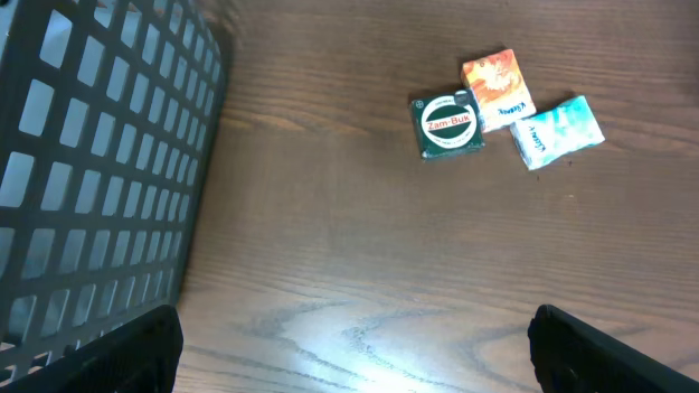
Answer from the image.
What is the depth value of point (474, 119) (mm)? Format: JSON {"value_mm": 368}
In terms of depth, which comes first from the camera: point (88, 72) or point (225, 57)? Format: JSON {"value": "point (88, 72)"}
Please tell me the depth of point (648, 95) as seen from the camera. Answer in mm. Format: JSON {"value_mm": 383}
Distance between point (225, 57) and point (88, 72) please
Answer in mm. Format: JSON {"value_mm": 246}
